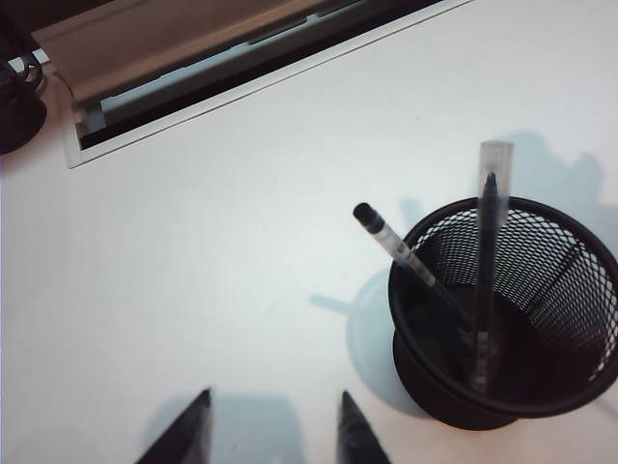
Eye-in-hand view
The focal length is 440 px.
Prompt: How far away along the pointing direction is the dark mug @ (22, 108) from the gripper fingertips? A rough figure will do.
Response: Around 0.32 m to go.

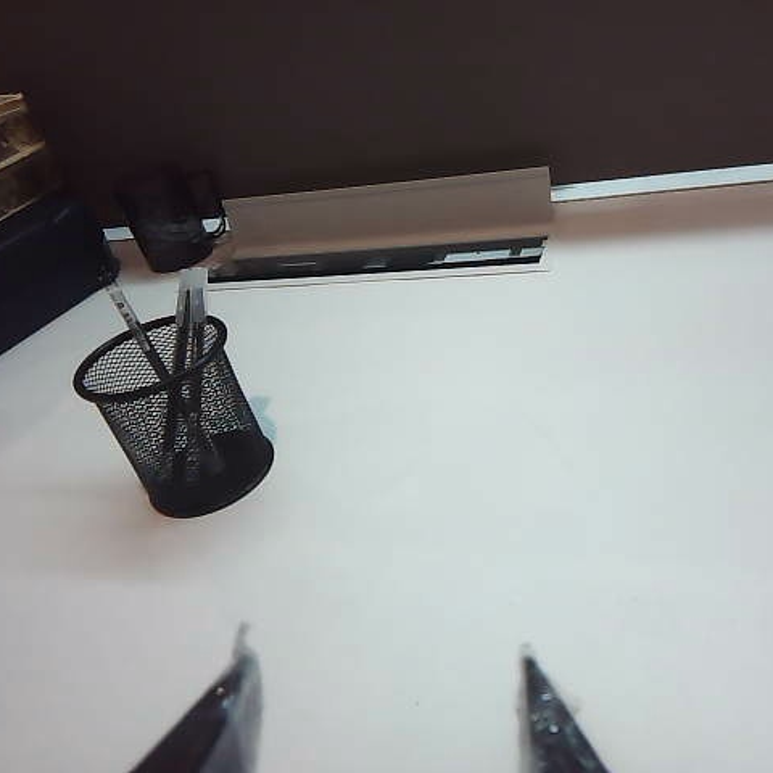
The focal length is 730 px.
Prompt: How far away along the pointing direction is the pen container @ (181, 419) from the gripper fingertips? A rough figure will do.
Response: Around 0.29 m to go.

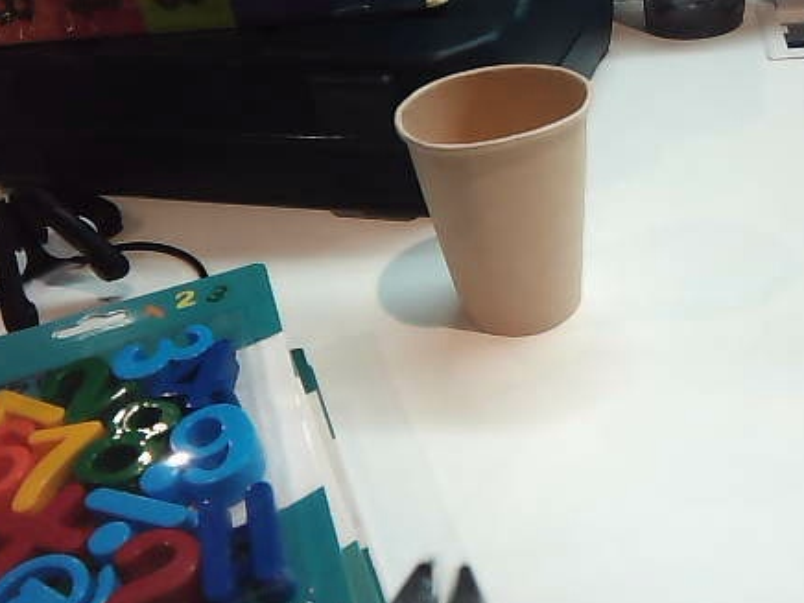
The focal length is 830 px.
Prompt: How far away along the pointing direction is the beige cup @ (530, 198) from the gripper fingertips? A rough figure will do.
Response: Around 0.22 m to go.

